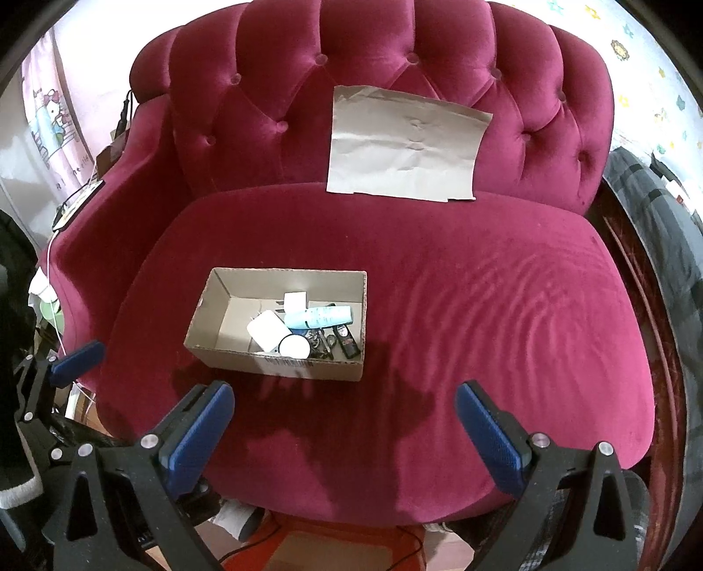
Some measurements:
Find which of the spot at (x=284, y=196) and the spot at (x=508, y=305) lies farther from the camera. The spot at (x=284, y=196)
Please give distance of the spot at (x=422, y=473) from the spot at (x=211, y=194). About 704 mm
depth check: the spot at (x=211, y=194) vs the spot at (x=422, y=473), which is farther The spot at (x=211, y=194)
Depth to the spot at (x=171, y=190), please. About 521 mm
